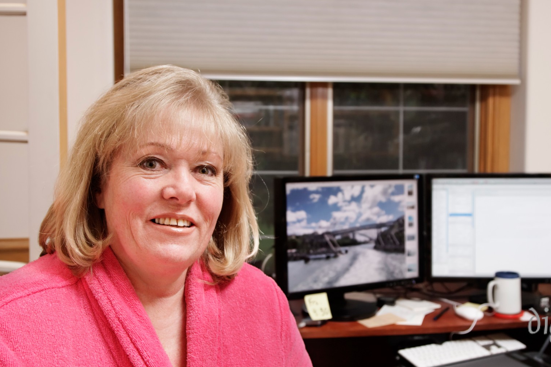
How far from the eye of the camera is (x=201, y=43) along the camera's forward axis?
2295 mm

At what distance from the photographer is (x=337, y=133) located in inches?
99.7

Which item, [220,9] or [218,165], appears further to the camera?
[220,9]

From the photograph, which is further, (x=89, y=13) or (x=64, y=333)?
(x=89, y=13)

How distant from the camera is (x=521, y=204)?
194 cm

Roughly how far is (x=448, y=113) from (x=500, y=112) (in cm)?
24

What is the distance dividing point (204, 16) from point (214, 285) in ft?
4.87

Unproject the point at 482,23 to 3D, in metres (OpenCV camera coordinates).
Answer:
(0.95, -0.74, 2.40)

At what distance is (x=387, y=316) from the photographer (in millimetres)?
1810

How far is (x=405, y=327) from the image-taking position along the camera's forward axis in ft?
5.59

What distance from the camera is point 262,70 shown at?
2.32 metres

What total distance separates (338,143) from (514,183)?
86cm

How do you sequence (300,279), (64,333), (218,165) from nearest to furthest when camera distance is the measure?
(64,333) < (218,165) < (300,279)

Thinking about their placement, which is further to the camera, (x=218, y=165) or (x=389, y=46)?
(x=389, y=46)

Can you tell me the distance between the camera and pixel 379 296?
6.61 feet

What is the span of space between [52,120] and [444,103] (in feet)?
5.95

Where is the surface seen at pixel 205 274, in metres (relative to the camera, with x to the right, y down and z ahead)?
(-0.15, 0.19, 1.15)

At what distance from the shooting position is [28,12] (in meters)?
1.54

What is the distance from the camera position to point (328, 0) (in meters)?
2.32

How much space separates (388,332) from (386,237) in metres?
0.35

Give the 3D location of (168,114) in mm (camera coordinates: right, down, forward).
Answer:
(-192, -125, 979)

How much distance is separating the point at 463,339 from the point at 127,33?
1.78 meters

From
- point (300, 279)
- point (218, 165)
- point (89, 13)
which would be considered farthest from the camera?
point (89, 13)
